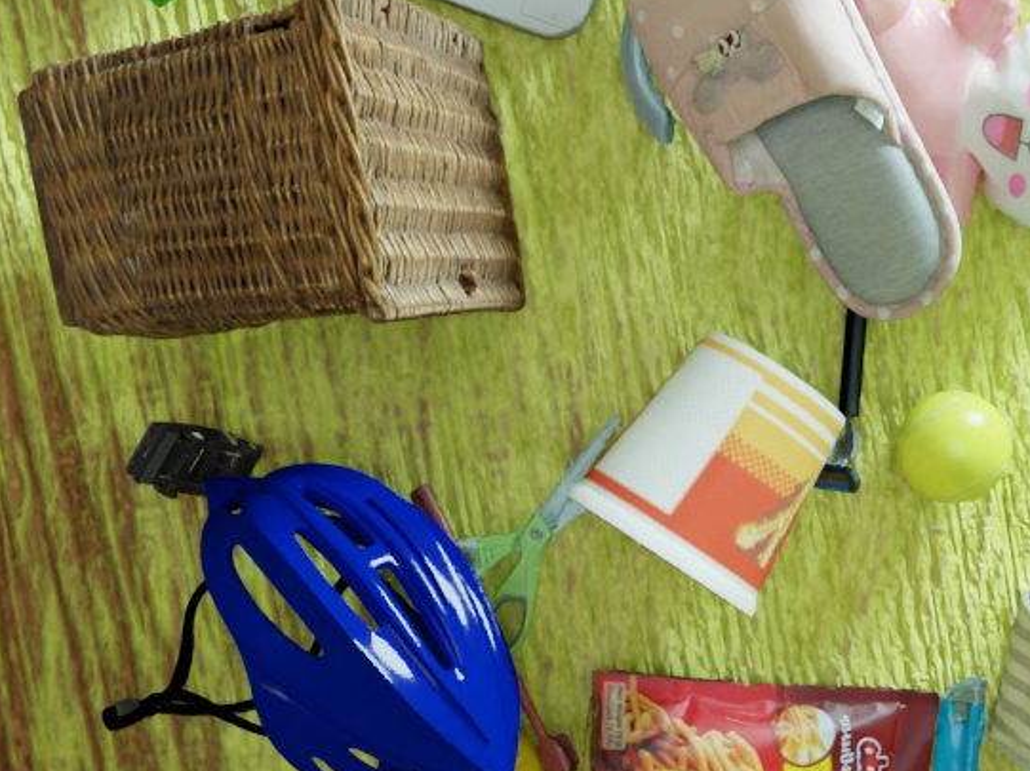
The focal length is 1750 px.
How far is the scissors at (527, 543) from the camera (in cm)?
103.5
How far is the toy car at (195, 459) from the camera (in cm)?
99.2
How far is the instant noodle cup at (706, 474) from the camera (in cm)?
98.2
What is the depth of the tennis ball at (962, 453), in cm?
100.4
